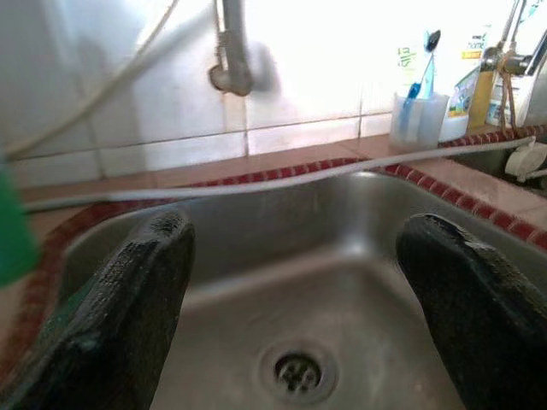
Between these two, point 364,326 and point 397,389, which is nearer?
point 397,389

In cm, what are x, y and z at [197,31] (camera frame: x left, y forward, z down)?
(9.1, 39.7, -20.2)

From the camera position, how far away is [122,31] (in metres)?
0.367

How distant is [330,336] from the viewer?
40.7 cm

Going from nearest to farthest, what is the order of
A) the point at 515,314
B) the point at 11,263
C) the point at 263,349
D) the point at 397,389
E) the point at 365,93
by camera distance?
the point at 515,314, the point at 11,263, the point at 397,389, the point at 263,349, the point at 365,93

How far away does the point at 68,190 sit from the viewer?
1.280ft

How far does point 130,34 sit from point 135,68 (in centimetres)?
3.5

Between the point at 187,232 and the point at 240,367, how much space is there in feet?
1.070

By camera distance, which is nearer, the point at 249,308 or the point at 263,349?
the point at 263,349

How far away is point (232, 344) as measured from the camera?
1.291 feet

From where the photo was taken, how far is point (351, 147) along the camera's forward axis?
1.697 feet

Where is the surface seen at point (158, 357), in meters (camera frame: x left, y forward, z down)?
(0.026, 0.075, 0.034)

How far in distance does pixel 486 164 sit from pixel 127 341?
2.121 feet

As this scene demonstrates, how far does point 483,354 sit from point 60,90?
43.3 centimetres

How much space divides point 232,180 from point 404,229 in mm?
330

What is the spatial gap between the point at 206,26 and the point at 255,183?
0.193 m

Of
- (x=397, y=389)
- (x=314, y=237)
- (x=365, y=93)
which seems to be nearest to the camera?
(x=397, y=389)

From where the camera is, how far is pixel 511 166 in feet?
1.939

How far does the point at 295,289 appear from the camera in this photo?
464 mm

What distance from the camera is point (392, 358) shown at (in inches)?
14.95

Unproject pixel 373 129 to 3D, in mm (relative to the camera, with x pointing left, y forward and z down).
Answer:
(-161, 562, -123)

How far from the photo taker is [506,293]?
0.064 meters

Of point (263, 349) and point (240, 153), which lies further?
point (240, 153)
